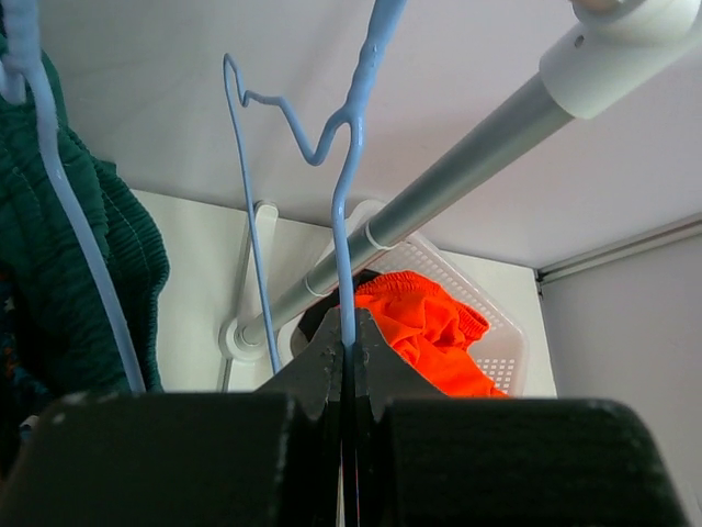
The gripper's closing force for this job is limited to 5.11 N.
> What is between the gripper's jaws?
A blue hanger appears to be between the jaws.
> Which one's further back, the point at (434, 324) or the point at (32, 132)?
The point at (434, 324).
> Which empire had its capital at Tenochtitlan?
The Aztec Empire.
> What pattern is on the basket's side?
The basket's side has rows of small holes.
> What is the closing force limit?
The closing force is limited to 5.11 N.
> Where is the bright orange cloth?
In the white basket.
